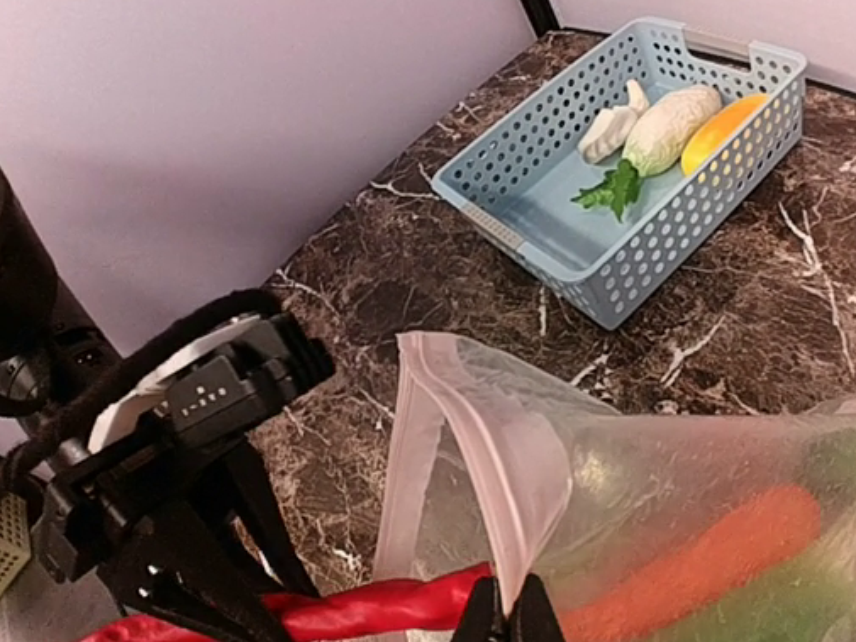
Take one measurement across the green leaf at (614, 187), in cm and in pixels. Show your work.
True span ~ 4.6 cm
Opposite edges: (600, 206), (631, 166)
Span in the image = sqrt((631 - 600)**2 + (206 - 166)**2) = 51 px
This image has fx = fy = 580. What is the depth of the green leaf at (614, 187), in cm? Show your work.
Depth = focal length * true span / span in the image = 580 * 4.6 / 51 = 52.3 cm
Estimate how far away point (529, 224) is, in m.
0.54
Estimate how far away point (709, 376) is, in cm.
38.8
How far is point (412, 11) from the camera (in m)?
0.69
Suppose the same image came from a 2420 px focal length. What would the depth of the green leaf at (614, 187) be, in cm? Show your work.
Depth = focal length * true span / span in the image = 2420 * 4.6 / 51 = 218.3 cm
